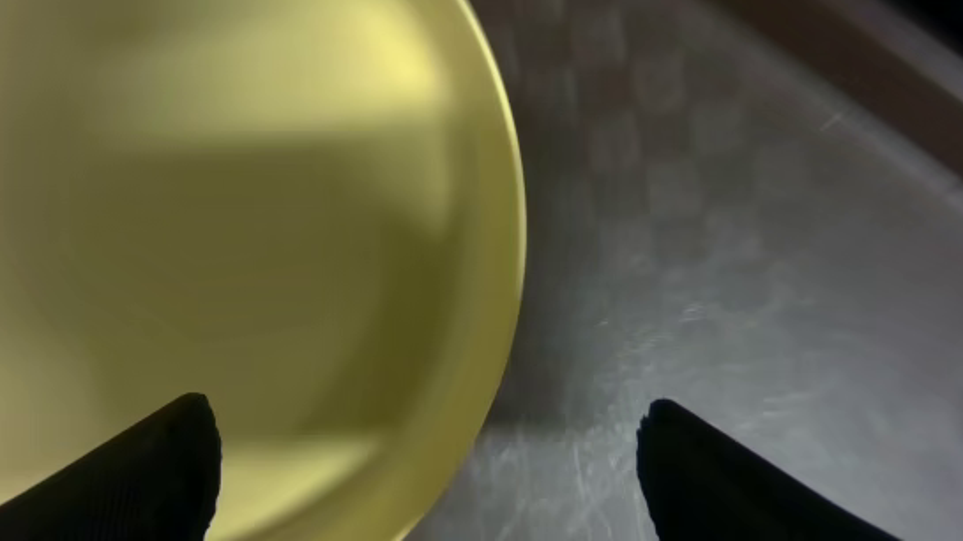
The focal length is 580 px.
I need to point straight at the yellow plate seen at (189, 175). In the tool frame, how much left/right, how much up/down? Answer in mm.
It's 58 mm left and 21 mm up.

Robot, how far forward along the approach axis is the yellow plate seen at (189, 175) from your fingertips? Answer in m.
Estimated 0.061 m.

